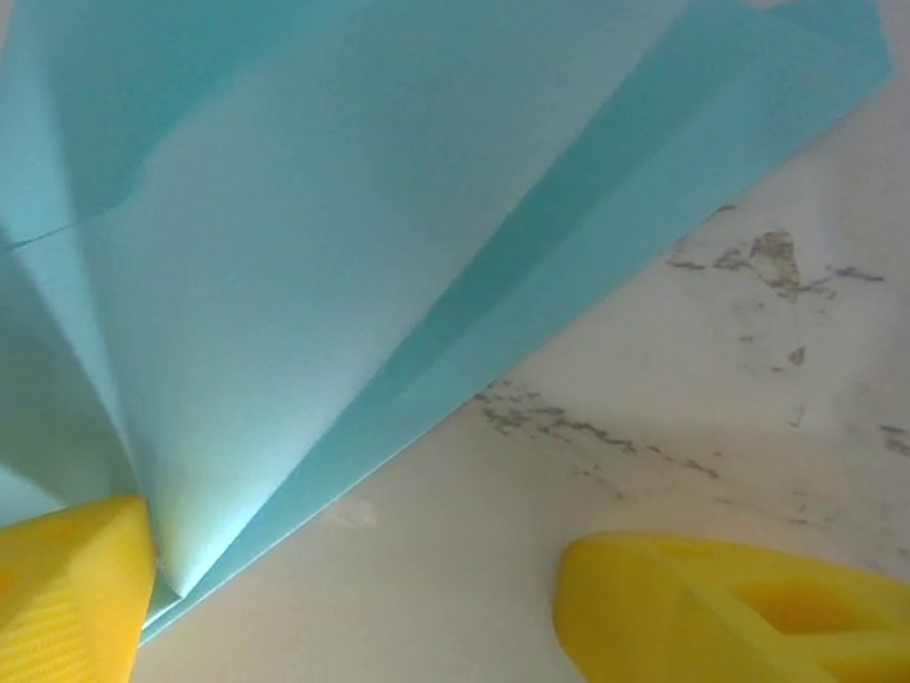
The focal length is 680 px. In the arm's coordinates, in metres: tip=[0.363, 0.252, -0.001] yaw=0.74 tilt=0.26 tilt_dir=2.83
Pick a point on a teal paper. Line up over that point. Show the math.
Teal paper: pixel (342, 120)
Where the gripper would land: (374, 536)
Error right in the picture ≈ -0.003 m
Error up in the picture ≈ 0.056 m
Picture right, in the arm's axes = (cos(yaw), sin(yaw)) = (cos(0.74), sin(0.74)) = (0.738, 0.674)
Picture up, in the arm's axes = (-sin(yaw), cos(yaw)) = (-0.674, 0.738)
Move = error right · picture right + error up · picture up = -0.003 · (0.738, 0.674) + 0.056 · (-0.674, 0.738) = (-0.040, 0.039) m
New position = tip + move = (0.363, 0.252) + (-0.040, 0.039) = (0.323, 0.291) m
Length of the move = √((-0.040)² + 0.039²) = 0.056 m
Lined up before the move (within 0.02 m)? 0.056 ≥ 0.02, so no
